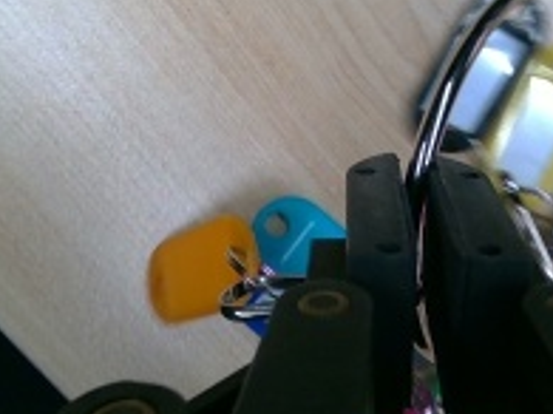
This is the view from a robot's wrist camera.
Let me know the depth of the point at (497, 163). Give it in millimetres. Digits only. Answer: 159
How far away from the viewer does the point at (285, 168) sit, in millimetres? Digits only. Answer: 168
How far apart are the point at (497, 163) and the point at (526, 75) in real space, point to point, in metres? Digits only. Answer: 0.025
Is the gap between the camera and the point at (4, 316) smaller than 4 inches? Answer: No
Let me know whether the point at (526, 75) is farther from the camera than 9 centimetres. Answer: Yes
